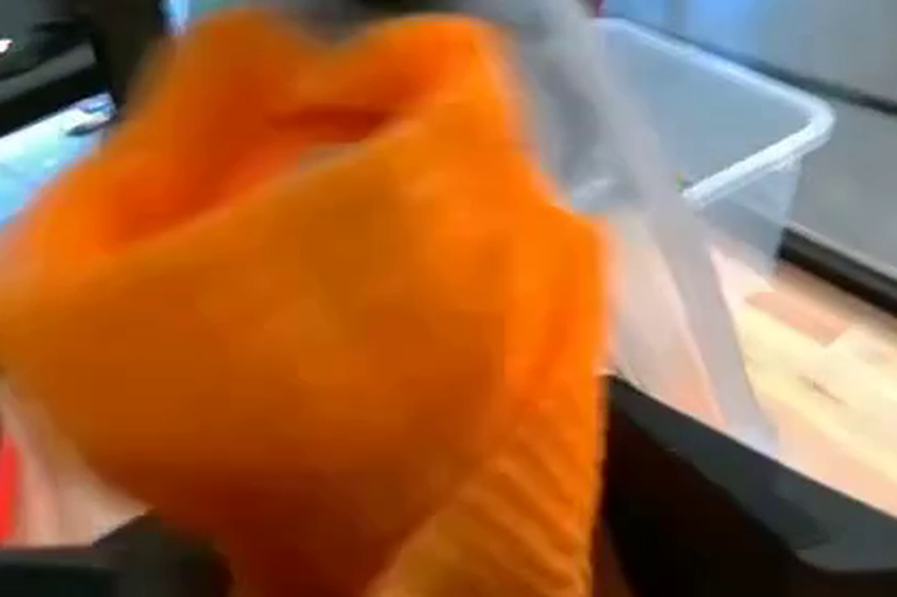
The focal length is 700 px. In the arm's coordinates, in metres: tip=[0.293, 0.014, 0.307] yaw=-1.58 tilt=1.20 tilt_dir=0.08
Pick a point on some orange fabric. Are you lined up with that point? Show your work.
Orange fabric: pixel (284, 303)
Where the gripper would land if it went straight down: below the picture
Gap right in the picture ≈ -0.010 m
Gap up in the picture ≈ -0.024 m, ignoring height (the point only appears above the landing spot because of the viewpoint)
Picture right, in the arm's axes = (cos(yaw), sin(yaw)) = (cos(-1.58), sin(-1.58)) = (-0.009, -1.000)
Picture up, in the arm's axes = (-sin(yaw), cos(yaw)) = (1.000, -0.009)
Move = gap right × picture right + gap up × picture up = -0.010 × (-0.009, -1.000) + (-0.024) × (1.000, -0.009) = (-0.024, 0.010) m
New position = tip + move = (0.293, 0.014) + (-0.024, 0.010) = (0.269, 0.024) m
Distance to move = √((-0.024)² + 0.010²) = 0.026 m
Lined up (within 0.02 m)? 0.026 ≥ 0.02, so no
